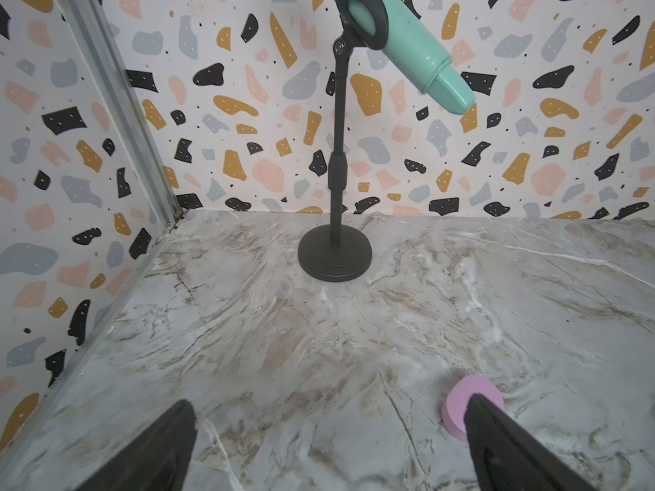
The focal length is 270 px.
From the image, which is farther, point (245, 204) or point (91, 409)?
point (245, 204)

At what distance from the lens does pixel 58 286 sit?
0.341 metres

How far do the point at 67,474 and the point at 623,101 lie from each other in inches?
31.03

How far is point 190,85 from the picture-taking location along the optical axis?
0.423m

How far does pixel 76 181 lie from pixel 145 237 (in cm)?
13.9

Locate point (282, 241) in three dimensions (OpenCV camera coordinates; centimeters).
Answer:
(-7.5, -0.5, 45.7)

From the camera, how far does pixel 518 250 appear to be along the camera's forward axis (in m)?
0.439

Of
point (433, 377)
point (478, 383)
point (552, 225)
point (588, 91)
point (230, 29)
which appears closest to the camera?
point (478, 383)

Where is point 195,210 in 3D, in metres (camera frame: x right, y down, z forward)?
(-0.250, -0.062, 0.525)

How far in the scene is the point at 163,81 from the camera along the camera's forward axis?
42.0 cm

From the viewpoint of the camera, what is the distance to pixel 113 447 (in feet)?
0.800

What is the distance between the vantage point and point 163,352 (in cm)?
31.2

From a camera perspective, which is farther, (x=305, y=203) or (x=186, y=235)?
(x=305, y=203)

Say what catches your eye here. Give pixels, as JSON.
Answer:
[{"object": "pink case", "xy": [464, 395]}]

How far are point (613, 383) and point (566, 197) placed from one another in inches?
13.63

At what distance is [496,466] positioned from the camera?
0.073 m

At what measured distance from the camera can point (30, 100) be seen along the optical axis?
31.3cm

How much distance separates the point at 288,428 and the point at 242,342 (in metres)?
0.107
